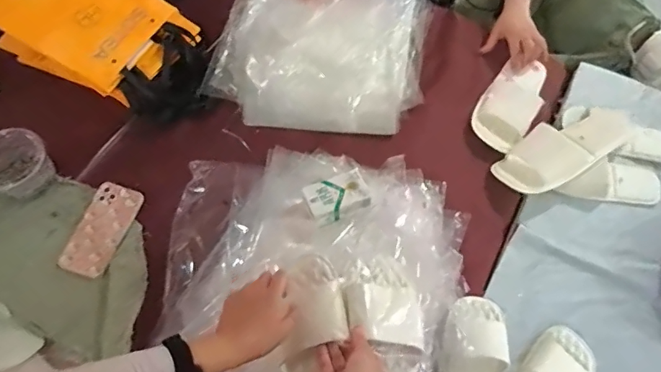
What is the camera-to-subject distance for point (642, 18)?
3.571 ft

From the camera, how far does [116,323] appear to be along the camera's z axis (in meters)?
0.702

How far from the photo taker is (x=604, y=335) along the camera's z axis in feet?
2.566

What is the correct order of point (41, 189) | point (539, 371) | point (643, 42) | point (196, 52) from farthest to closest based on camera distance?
point (643, 42)
point (196, 52)
point (41, 189)
point (539, 371)

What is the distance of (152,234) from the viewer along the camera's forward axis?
0.782 meters

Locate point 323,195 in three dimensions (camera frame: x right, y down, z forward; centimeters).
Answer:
(-1.2, 1.6, 78.6)

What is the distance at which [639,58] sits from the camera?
1.063m

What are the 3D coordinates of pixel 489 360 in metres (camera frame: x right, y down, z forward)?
(0.243, 0.267, 0.709)

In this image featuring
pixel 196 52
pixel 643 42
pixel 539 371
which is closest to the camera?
pixel 539 371

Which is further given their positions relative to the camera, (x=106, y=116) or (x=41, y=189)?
(x=106, y=116)

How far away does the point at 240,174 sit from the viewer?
2.684ft

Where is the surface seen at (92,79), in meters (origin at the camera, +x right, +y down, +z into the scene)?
(-0.421, -0.189, 0.823)

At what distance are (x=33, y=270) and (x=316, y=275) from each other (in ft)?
1.563

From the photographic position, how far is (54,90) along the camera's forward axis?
1.030m

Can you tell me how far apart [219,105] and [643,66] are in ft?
3.112

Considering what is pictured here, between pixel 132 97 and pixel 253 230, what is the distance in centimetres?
33.2

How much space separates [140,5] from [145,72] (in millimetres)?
120

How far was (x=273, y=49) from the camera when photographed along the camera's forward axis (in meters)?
0.949

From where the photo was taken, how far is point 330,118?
0.902 m

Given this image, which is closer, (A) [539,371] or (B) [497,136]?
(A) [539,371]

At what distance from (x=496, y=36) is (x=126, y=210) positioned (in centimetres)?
82.4

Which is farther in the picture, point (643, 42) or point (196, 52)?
point (643, 42)

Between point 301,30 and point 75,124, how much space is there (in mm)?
576
